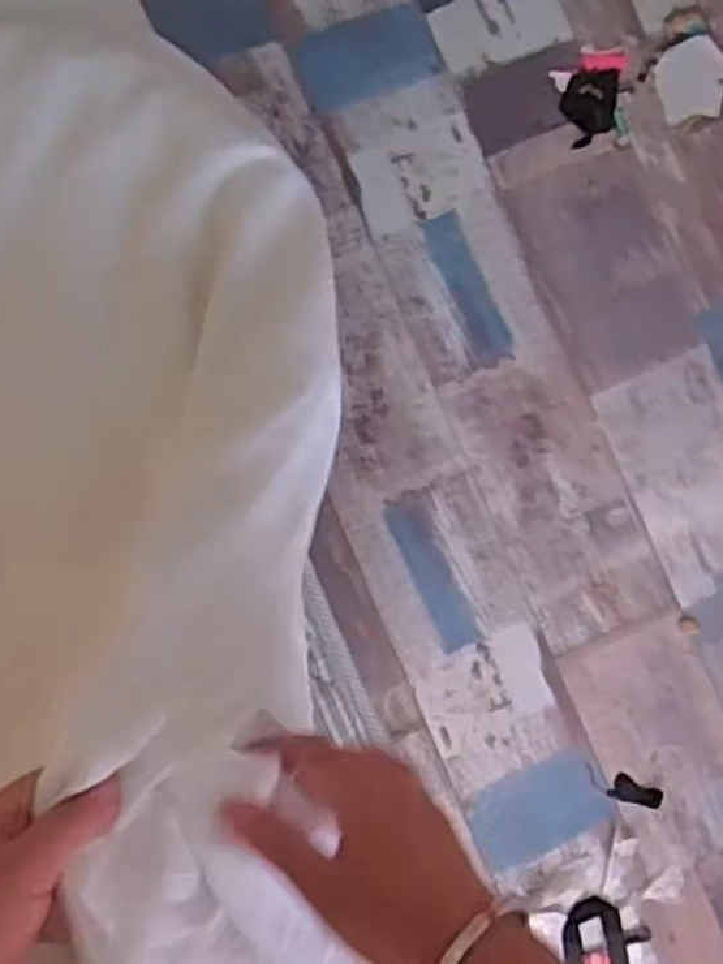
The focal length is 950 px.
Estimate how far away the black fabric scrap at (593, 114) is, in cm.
117.2
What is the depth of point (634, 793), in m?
1.147
